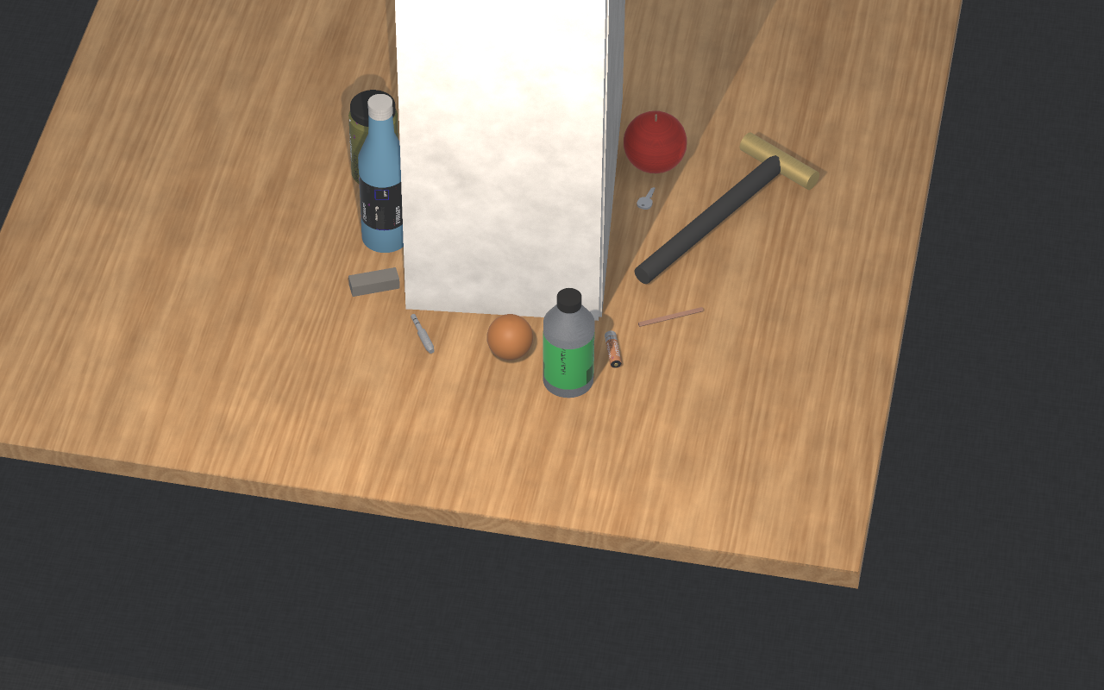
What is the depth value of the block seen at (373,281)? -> 4.47 metres
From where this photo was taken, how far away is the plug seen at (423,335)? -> 4.41 metres
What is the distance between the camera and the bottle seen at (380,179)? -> 4.43 metres
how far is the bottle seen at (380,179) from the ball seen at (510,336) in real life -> 0.26 metres
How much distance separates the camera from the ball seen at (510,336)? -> 4.36 metres
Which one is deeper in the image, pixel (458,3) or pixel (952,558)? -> pixel (952,558)
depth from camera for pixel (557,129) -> 4.21 metres
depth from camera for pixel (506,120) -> 4.21 metres
